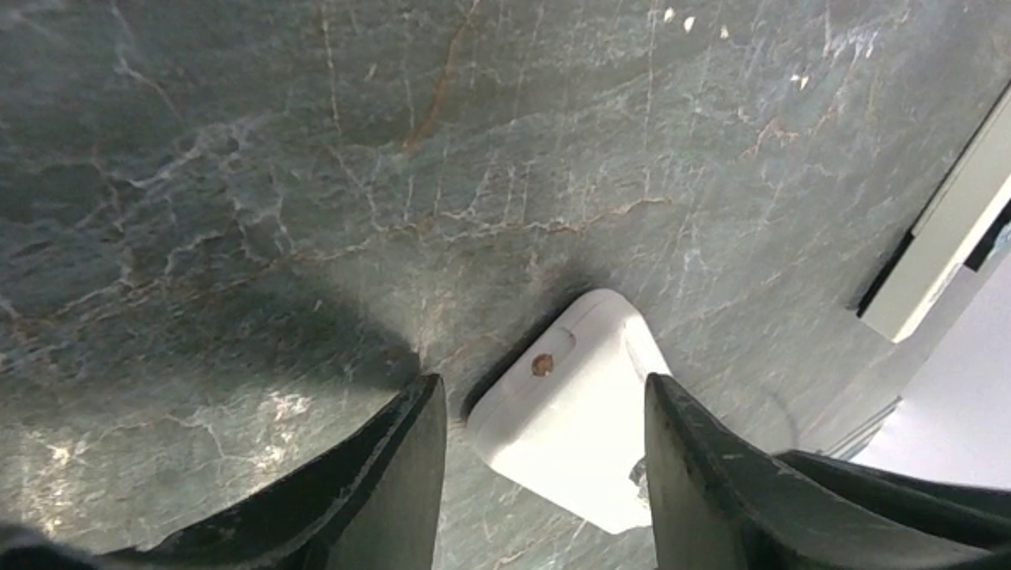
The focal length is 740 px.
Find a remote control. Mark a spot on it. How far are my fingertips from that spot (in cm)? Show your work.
Where the fingertips would meet: pixel (542, 388), depth ≈ 14.9 cm
Remote control: pixel (984, 191), depth ≈ 33.6 cm
Ahead = object depth − fingertip depth = 33.6 − 14.9 = 18.7 cm
Right of the fingertips ≈ 20.1 cm
Down from the fingertips ≈ -6.6 cm
Straight-line distance = √(ahead² + right² + down²) = √(18.7² + 20.1² + (-6.6)²) = 28.2 cm
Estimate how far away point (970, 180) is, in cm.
33.9
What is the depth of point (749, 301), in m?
0.26
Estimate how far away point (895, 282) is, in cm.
36.6
